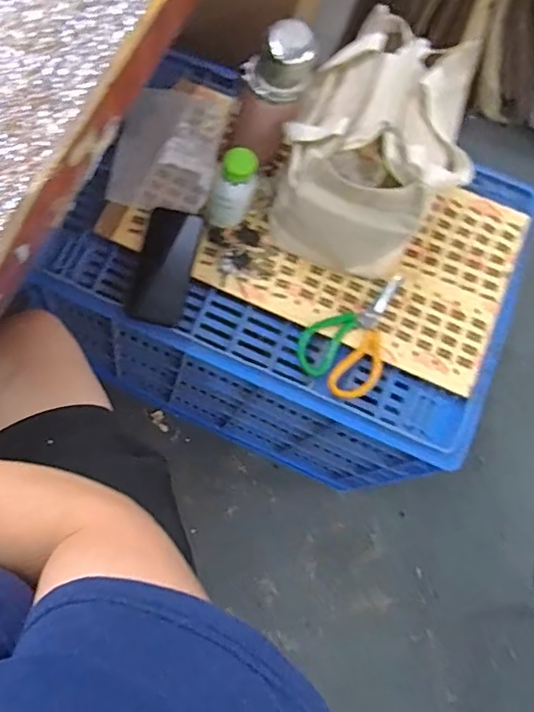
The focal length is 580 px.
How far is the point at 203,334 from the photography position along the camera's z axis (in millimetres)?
812

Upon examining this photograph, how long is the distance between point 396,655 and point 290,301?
716 mm

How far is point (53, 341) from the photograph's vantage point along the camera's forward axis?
0.60 meters

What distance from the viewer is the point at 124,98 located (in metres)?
0.49

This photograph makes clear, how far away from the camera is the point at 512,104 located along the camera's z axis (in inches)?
59.14

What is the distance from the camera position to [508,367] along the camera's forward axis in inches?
55.59

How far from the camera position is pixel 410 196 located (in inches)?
27.65

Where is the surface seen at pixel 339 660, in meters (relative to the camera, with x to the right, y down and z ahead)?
(0.112, 0.558, 1.125)

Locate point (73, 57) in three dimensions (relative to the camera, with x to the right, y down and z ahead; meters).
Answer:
(-0.189, -0.289, 0.523)

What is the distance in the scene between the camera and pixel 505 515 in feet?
4.29

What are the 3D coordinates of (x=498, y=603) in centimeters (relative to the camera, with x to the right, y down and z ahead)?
(40.9, 46.9, 123.6)

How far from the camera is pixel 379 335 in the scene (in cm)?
84.0

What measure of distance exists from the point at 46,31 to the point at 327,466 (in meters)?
0.85

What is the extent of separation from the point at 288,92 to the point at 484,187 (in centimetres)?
36.0

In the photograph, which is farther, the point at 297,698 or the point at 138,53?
the point at 138,53

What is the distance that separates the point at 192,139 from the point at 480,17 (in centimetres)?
76.2

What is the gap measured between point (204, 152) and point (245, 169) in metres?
0.20

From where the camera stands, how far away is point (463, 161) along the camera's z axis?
0.81 m

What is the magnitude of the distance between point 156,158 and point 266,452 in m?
0.61
